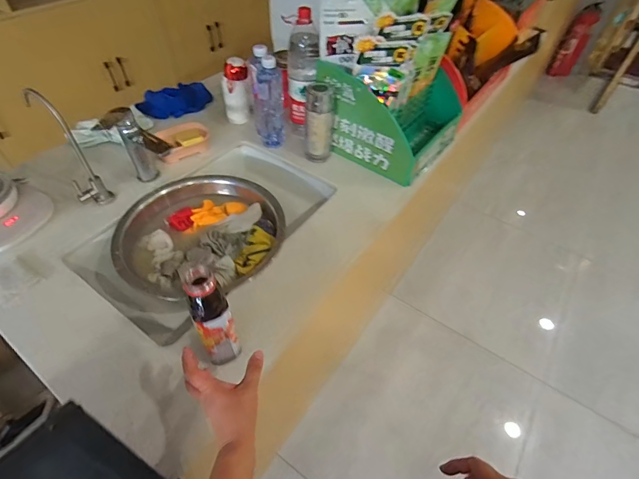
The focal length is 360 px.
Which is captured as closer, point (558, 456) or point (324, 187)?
point (324, 187)

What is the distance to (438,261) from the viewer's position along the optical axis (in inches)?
69.81

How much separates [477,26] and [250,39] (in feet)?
5.16

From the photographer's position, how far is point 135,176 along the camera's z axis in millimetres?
902

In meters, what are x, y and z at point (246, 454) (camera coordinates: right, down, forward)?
(-0.081, 0.239, 0.400)

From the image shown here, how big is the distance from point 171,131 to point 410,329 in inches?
45.61

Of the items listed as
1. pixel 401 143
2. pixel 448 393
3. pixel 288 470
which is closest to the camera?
pixel 401 143

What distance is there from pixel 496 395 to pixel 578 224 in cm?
145.6

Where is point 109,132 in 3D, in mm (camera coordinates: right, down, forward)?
(-566, -288, 971)

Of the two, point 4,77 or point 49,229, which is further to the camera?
point 4,77

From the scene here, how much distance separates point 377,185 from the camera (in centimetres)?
91.9

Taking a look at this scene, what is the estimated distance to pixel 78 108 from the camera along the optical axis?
5.717 ft

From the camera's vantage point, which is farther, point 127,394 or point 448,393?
point 448,393

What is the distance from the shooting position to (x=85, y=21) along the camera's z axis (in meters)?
1.58

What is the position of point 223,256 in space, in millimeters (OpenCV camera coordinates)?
(-210, 38, 784)

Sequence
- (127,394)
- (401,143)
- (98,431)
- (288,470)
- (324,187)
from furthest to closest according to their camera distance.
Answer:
(288,470), (324,187), (401,143), (127,394), (98,431)

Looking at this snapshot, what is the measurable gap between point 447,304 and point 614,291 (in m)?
0.81

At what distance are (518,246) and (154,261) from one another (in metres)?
1.74

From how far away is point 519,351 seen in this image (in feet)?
5.03

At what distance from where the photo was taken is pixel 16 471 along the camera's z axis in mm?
392

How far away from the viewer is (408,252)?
179.4 cm

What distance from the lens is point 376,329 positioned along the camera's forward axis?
1.48 m

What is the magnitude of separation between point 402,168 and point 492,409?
996 millimetres
